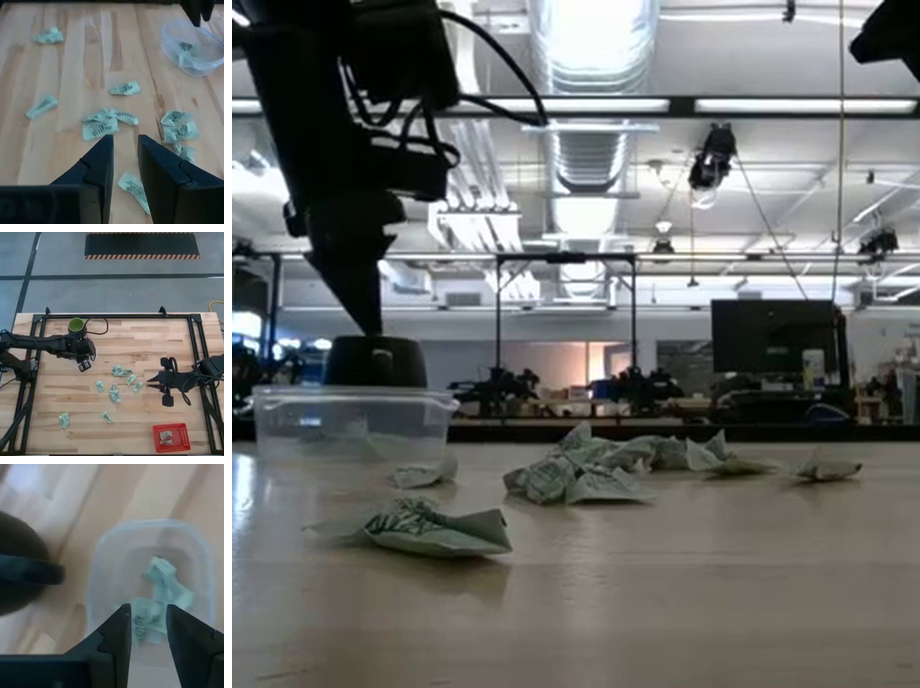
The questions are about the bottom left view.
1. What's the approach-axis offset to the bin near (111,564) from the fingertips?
4 in
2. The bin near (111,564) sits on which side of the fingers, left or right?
left
